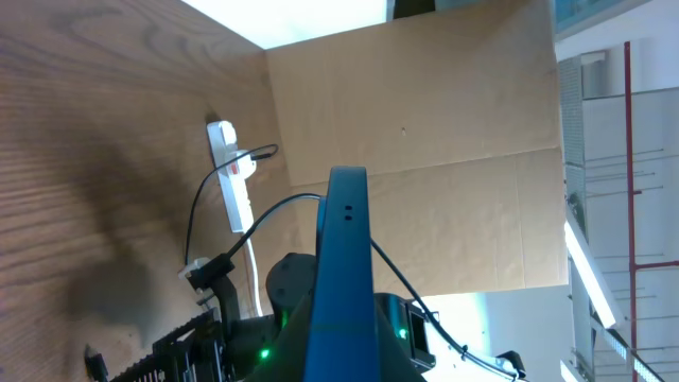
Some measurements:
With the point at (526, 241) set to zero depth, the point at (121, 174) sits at -57.5 cm.
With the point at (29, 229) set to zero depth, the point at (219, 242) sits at 30.8 cm.
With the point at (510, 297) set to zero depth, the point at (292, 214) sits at -247.2 cm.
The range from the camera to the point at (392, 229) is 102.5 cm.
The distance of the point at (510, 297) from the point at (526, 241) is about 294.6 cm.
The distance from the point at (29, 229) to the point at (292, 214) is 74.7 cm.
